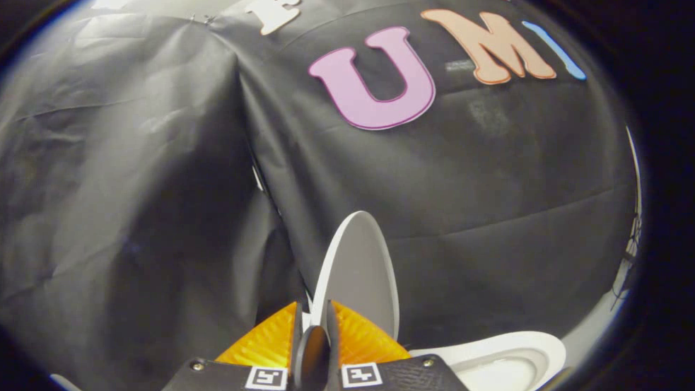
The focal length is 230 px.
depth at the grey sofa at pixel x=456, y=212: Can't see any grey sofa.
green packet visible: No.
